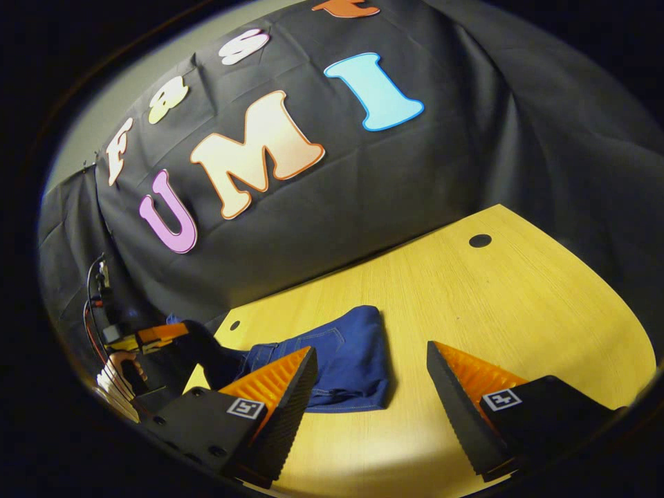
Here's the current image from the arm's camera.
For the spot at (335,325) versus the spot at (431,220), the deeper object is the spot at (431,220).
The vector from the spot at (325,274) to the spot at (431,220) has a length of 15.4 in.
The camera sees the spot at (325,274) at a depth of 29.7 in.
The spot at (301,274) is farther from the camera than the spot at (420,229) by 4.5 in.
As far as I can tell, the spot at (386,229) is 25.7 in from the camera.
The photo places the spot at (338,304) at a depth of 22.9 in.
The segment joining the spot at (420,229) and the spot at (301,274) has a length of 16.4 in.
